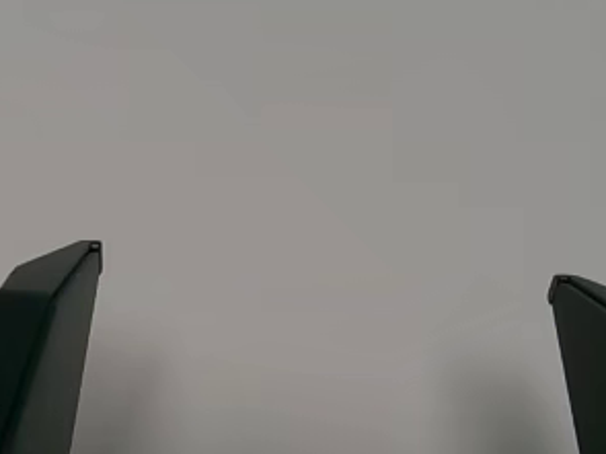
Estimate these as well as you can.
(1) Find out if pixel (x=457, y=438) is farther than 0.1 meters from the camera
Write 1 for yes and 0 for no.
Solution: 1
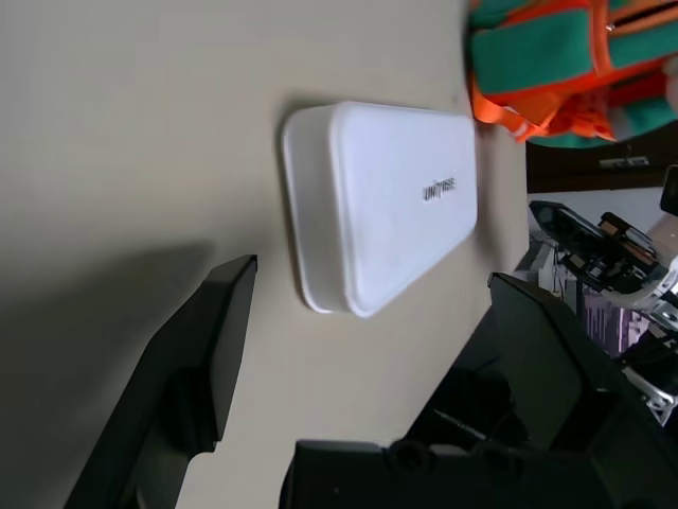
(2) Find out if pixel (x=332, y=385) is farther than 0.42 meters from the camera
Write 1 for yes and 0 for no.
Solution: 0
